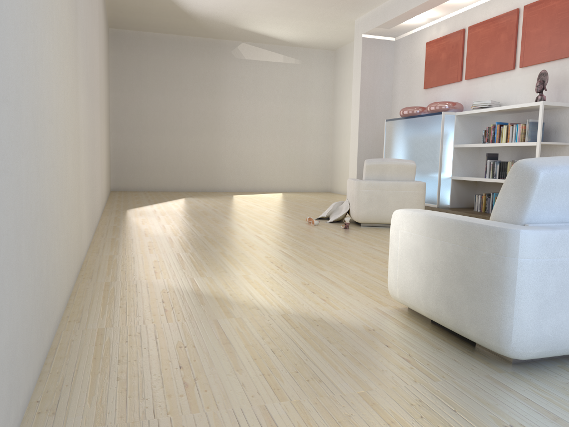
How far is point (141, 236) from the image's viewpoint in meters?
5.02

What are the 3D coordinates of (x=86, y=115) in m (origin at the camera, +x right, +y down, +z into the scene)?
(-1.67, -0.82, 4.16)

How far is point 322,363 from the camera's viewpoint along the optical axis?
1.97 metres

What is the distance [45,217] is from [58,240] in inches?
15.3

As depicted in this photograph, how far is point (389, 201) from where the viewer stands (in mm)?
6057

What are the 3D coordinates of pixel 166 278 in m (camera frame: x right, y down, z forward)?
(-0.79, 0.43, 3.30)

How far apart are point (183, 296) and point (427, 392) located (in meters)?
1.58

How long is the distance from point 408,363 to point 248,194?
9.34 meters

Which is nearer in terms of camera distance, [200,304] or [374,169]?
[200,304]

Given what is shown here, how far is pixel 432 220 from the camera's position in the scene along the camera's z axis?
2.32 meters

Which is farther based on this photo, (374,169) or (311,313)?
(374,169)

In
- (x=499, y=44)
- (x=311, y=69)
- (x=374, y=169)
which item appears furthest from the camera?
(x=311, y=69)

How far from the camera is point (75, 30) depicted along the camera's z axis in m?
3.27

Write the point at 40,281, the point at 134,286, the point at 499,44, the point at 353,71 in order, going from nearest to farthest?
the point at 40,281, the point at 134,286, the point at 499,44, the point at 353,71

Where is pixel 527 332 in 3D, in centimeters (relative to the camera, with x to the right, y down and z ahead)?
(93, 45, 189)

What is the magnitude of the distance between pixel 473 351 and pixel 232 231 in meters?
3.64

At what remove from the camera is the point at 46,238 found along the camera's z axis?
1.99m

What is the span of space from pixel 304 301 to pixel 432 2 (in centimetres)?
630

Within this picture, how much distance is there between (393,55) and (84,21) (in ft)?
22.9

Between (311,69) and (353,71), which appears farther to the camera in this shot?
(311,69)

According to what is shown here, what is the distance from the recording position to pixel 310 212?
7.69 metres

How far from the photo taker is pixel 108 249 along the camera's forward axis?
4234 mm

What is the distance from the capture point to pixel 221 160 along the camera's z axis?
11.9 m
